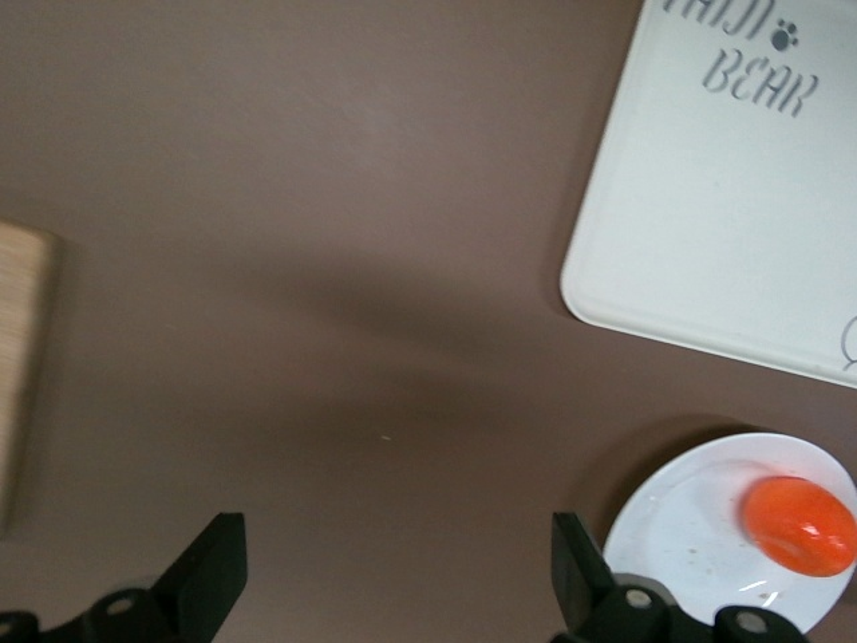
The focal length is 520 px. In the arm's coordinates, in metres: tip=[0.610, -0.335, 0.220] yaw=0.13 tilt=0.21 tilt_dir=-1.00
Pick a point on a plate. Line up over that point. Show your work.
Plate: pixel (683, 536)
Spot straight below the gripper: (389, 326)
Gap right in the image ≈ 0.245 m
Gap up in the image ≈ -0.196 m
Image right, in the arm's axes = (cos(yaw), sin(yaw)) = (cos(0.13), sin(0.13)) = (0.992, 0.130)
Image up, in the arm's axes = (-sin(yaw), cos(yaw)) = (-0.130, 0.992)
Move = gap right · image right + gap up · image up = 0.245 · (0.992, 0.130) + (-0.196) · (-0.130, 0.992) = (0.269, -0.163) m
Goal = tip + move = (0.610, -0.335) + (0.269, -0.163) = (0.879, -0.498) m
Distance to move = √(0.269² + (-0.163)²) = 0.315 m
Lined up before the move (within 0.02 m)? 0.315 ≥ 0.02, so no
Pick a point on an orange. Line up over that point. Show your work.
Orange: pixel (801, 525)
Spot straight below the gripper: (389, 326)
Gap right in the image ≈ 0.314 m
Gap up in the image ≈ -0.162 m
Image right, in the arm's axes = (cos(yaw), sin(yaw)) = (cos(0.13), sin(0.13)) = (0.992, 0.130)
Image up, in the arm's axes = (-sin(yaw), cos(yaw)) = (-0.130, 0.992)
Move = gap right · image right + gap up · image up = 0.314 · (0.992, 0.130) + (-0.162) · (-0.130, 0.992) = (0.333, -0.120) m
Goal = tip + move = (0.610, -0.335) + (0.333, -0.120) = (0.943, -0.455) m
Distance to move = √(0.333² + (-0.120)²) = 0.354 m
Lined up before the move (within 0.02 m)? 0.354 ≥ 0.02, so no
